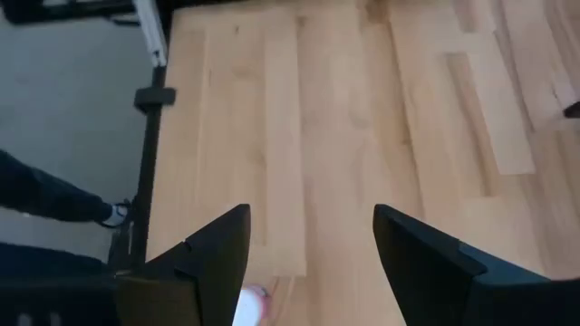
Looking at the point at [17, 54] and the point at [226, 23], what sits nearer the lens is the point at [226, 23].
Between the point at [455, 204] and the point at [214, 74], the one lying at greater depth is the point at [214, 74].
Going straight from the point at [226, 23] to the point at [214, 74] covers 9 cm.
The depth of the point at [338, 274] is 33 cm.
